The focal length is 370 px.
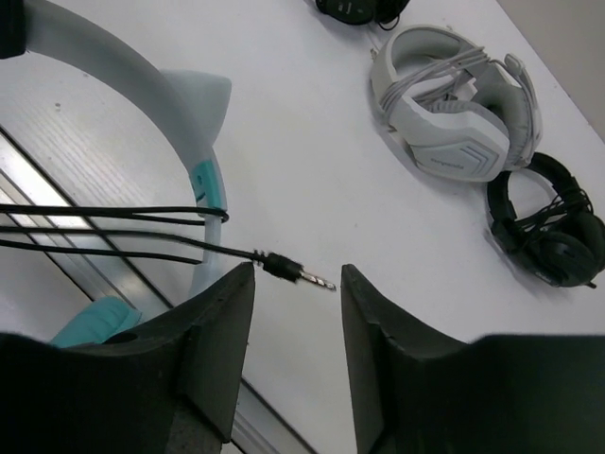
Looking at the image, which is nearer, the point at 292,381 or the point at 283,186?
the point at 292,381

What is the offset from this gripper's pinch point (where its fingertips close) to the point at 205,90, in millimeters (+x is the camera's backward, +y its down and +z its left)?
(-35, -86, 47)

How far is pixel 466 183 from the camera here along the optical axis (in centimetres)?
50.0

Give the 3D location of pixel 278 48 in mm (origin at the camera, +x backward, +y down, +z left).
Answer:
(-429, -204, 38)

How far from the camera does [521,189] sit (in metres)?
0.53

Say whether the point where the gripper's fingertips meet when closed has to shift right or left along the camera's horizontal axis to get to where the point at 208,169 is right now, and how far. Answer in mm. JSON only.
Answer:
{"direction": "left", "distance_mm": 38}

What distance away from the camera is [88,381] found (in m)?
0.04

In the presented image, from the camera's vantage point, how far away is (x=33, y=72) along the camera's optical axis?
32.5cm

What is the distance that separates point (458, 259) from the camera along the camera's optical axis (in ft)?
1.52

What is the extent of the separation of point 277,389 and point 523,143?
0.38m

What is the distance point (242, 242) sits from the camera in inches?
14.29

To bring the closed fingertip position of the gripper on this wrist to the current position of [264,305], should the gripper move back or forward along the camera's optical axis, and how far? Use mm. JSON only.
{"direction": "forward", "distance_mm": 209}

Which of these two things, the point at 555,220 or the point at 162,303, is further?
the point at 555,220

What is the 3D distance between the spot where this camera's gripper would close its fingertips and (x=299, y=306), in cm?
23.0

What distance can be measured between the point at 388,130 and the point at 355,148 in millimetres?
57

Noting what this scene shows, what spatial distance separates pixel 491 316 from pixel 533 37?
486 millimetres

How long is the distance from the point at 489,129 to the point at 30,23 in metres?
0.40

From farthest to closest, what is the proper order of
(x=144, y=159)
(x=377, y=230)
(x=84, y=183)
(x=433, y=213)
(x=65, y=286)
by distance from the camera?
1. (x=433, y=213)
2. (x=377, y=230)
3. (x=144, y=159)
4. (x=84, y=183)
5. (x=65, y=286)

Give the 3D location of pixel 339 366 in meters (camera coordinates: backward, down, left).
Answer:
(-0.373, 0.143, -0.029)

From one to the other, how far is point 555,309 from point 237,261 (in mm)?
449

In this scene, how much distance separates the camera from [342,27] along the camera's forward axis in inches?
18.71

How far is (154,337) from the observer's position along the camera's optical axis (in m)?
0.07

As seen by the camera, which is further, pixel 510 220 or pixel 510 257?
pixel 510 257

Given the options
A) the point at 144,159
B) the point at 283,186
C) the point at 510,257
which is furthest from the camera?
the point at 510,257

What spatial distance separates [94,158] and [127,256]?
3.68 inches

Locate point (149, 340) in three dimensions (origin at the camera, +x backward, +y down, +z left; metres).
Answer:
(-0.073, 0.023, 0.032)

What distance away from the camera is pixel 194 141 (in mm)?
159
